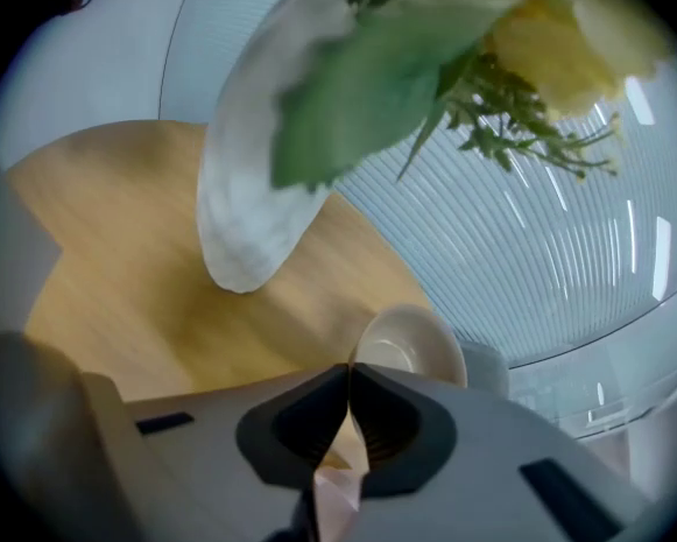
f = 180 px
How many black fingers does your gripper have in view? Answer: Two fingers.
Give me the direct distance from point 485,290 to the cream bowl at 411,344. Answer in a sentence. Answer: My estimate is 41.2 centimeters.
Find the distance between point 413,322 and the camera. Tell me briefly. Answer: Estimated at 14.0 centimeters.
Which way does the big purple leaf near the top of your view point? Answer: The big leaf is green, not purple.
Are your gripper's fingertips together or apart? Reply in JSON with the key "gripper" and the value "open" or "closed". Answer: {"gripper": "closed"}
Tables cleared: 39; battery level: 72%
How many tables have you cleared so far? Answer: I have cleared 39 tables so far.
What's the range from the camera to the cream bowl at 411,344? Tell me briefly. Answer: About 14.4 centimeters from the camera.
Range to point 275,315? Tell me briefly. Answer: Somewhere near 16.0 centimeters.
